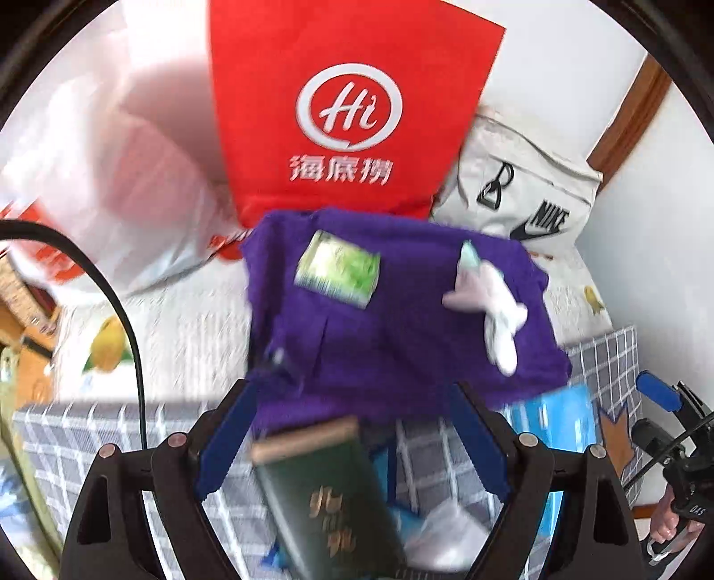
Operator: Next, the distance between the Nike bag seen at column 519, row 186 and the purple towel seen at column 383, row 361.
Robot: I get 27.3 cm.
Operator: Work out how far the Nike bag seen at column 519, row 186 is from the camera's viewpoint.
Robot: It's roughly 27.2 cm from the lens.
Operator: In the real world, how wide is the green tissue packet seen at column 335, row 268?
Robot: Probably around 7.6 cm.
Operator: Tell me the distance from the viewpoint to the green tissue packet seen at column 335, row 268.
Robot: Roughly 25.4 cm from the viewpoint.
